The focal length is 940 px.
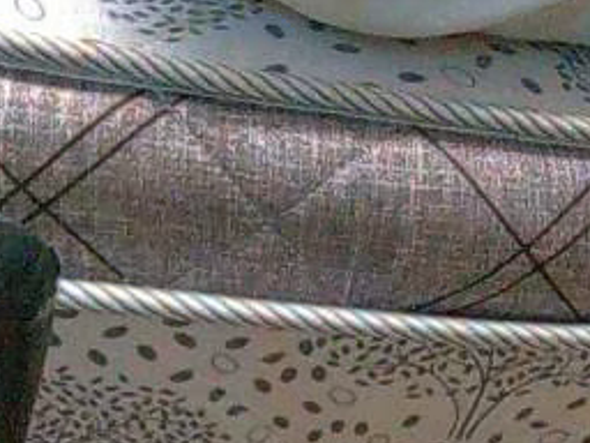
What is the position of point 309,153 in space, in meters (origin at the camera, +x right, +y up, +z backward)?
(0.004, 0.019, -0.267)

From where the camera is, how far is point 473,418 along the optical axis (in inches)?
13.19

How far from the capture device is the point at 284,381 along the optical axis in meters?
0.31

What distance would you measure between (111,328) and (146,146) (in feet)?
0.21

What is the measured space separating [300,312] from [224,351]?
0.104 ft

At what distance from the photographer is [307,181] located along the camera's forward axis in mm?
268

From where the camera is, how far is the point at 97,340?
0.963 feet

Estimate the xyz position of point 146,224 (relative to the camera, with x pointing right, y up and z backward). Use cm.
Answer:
(-4.2, -0.1, -26.8)

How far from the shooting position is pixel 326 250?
27.6 centimetres

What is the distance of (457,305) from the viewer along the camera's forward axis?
291 mm

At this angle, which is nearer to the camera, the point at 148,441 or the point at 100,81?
the point at 100,81

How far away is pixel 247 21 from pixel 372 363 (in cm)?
11.6

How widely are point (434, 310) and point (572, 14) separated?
98 mm

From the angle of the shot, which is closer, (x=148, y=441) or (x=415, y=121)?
(x=415, y=121)

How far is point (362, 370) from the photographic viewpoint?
310mm

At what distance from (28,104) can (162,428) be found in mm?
133

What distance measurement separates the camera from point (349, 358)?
304mm

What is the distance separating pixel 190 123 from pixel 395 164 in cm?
6.0

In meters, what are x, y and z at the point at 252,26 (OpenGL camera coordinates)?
(-0.013, 0.060, -0.289)

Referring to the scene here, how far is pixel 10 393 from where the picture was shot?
8.6 cm
